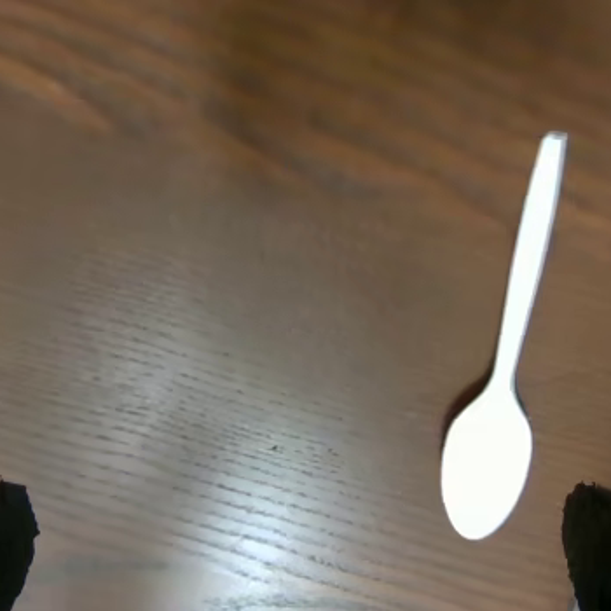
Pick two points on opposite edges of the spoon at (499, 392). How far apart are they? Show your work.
Real span ≈ 17.1 cm
Endpoints: (470, 539), (551, 133)
Span in the image = √((551 − 470)² + (539 − 133)²) = 414 px
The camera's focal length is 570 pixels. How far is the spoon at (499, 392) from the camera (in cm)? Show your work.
Depth = focal length × real span ÷ span in the image = 570 × 17.1 ÷ 414 = 23.5 cm
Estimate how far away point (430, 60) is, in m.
0.211
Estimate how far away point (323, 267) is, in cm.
22.8
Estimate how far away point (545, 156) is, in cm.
22.0
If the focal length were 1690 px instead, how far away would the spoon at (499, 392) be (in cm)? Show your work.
Depth = focal length × real span ÷ span in the image = 1690 × 17.1 ÷ 414 = 69.8 cm
